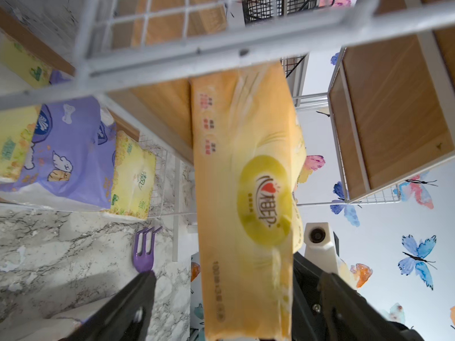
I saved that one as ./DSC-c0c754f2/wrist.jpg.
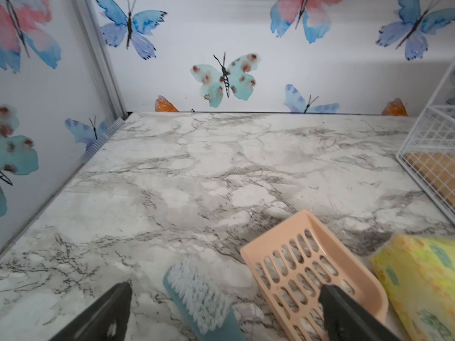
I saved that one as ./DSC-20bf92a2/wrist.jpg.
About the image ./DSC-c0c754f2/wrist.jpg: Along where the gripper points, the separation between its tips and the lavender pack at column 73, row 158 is one hundred forty-four millimetres.
